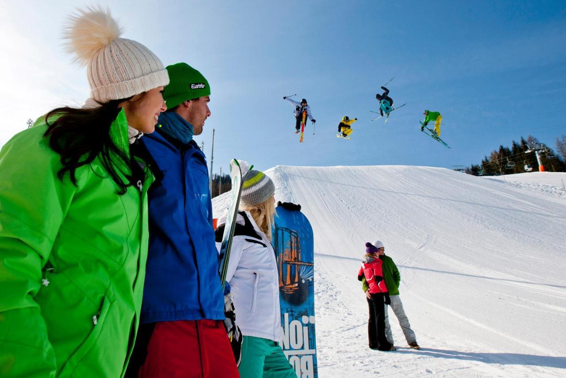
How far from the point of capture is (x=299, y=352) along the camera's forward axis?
343 cm

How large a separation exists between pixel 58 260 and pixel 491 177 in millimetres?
38295

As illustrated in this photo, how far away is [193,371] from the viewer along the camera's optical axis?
119 cm

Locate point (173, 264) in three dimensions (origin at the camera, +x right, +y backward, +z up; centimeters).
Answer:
(-41, -126, -28)

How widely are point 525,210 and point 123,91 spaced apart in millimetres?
22702

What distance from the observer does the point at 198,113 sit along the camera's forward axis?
1.97 m

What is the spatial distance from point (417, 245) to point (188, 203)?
14028mm

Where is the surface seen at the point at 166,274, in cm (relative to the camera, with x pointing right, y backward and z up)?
(-43, -124, -32)

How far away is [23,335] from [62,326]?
0.42 ft

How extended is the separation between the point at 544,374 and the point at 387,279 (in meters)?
2.60

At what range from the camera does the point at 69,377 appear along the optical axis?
2.75ft

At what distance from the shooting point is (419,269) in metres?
11.2

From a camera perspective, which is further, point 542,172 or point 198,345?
point 542,172

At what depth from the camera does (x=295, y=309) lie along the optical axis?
12.3 ft

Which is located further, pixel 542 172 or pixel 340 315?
pixel 542 172

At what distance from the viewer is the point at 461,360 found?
475cm

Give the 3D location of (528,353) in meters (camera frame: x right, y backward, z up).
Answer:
(3.56, -4.90, -2.39)

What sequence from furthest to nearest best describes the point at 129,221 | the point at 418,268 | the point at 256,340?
the point at 418,268 → the point at 256,340 → the point at 129,221

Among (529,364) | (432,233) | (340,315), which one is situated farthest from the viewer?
(432,233)

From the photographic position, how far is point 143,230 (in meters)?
1.14

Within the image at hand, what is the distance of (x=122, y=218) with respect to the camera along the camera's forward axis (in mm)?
1062

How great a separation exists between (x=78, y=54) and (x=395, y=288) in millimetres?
6123

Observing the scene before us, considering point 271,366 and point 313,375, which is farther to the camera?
point 313,375
